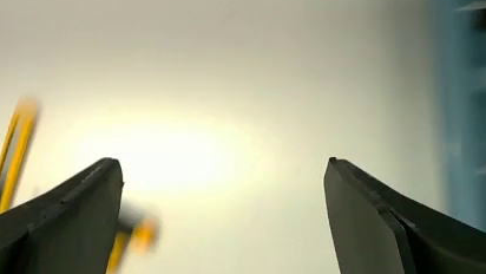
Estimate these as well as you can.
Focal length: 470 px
do the fingertips overshoot the yellow utility knife located at x=1, y=193 when the gripper goes 18 cm forward? Write 1 for yes and 0 for no.
1

To get the yellow utility knife located at x=1, y=193 to the horizontal middle of the wrist-camera image, which way does it need to be moved sideways?
right

